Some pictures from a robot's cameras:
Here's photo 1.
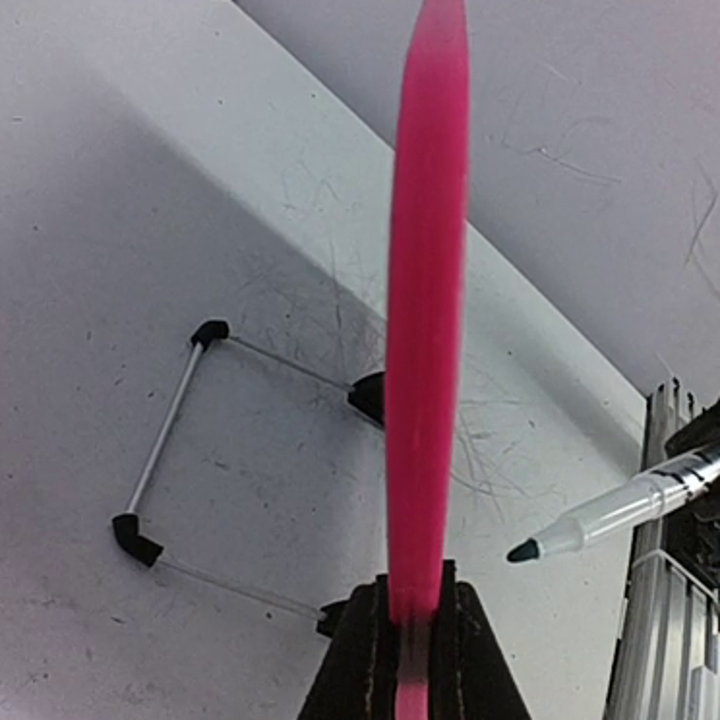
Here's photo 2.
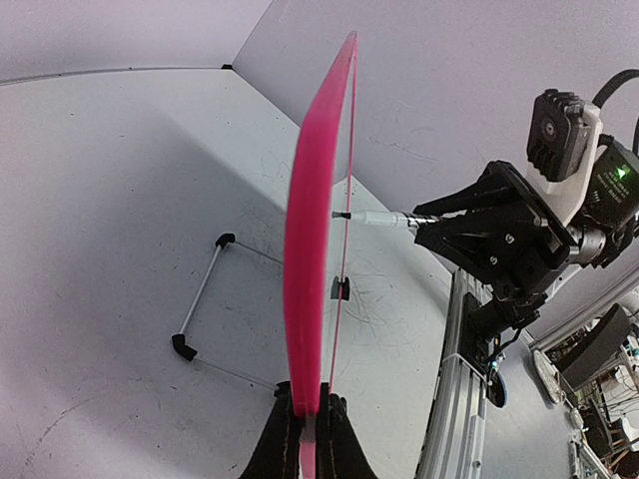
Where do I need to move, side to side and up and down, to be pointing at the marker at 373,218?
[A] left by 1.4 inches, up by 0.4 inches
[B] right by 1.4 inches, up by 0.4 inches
B

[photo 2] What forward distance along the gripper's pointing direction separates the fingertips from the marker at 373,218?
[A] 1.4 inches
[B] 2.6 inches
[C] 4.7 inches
C

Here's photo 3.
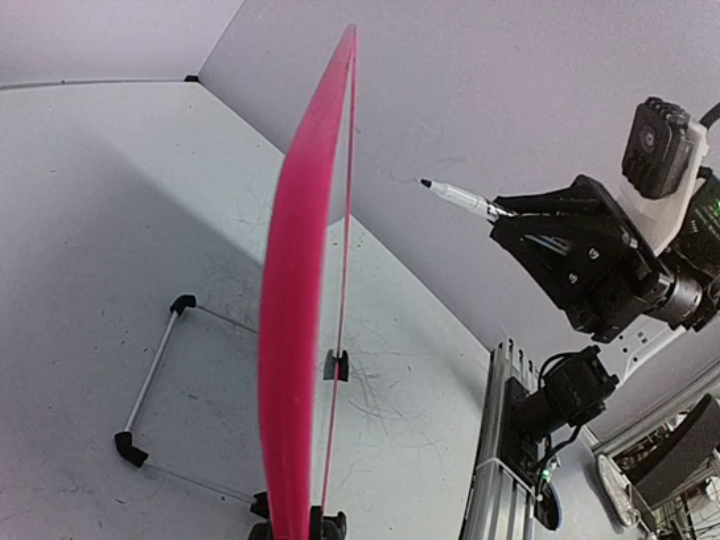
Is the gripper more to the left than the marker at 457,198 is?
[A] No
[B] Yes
B

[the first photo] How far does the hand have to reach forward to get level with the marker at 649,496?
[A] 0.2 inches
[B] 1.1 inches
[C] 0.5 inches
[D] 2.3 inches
B

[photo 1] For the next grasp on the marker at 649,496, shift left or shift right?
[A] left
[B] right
B

